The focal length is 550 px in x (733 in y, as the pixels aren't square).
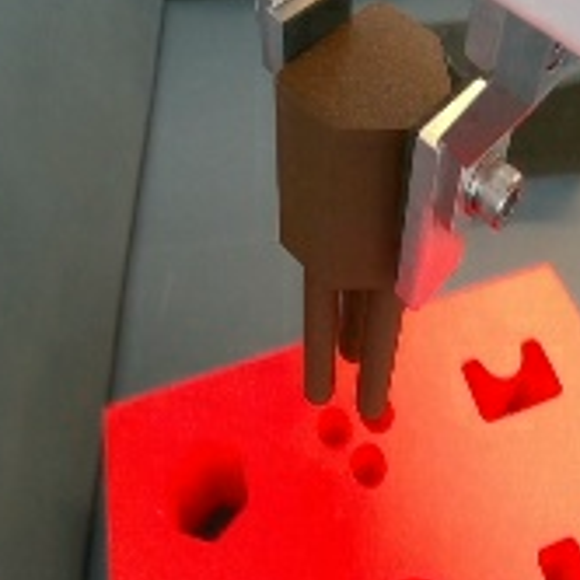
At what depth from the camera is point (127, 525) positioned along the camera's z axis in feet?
0.73

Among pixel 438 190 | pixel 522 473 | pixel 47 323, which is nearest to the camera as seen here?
pixel 438 190

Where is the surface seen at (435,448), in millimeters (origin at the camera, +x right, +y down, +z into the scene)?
(63, 52, 231)

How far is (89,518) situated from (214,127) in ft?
0.81

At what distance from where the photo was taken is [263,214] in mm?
383

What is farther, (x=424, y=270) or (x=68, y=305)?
(x=68, y=305)

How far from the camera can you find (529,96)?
0.10 metres

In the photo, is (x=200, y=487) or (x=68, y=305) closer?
(x=200, y=487)

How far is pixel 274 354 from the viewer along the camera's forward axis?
26.2 cm

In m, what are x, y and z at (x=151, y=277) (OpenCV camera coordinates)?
(-0.088, -0.006, 0.360)

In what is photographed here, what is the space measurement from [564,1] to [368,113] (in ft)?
0.19

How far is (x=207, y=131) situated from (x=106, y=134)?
0.258ft

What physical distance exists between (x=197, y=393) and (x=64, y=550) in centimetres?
8.3

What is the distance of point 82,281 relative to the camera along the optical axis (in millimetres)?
324

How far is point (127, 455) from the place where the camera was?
24.0 centimetres

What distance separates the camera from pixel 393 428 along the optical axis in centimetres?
23.8

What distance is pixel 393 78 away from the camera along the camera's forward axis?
128 millimetres

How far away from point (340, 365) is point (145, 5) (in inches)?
13.72

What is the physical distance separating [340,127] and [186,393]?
16.0 centimetres

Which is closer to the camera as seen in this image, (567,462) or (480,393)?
(567,462)

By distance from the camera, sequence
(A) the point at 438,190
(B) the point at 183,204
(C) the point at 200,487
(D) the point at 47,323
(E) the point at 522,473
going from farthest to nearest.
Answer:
(B) the point at 183,204
(D) the point at 47,323
(C) the point at 200,487
(E) the point at 522,473
(A) the point at 438,190

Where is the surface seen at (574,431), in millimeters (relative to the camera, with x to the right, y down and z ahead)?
(126, 47, 231)

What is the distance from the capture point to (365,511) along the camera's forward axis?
220 millimetres
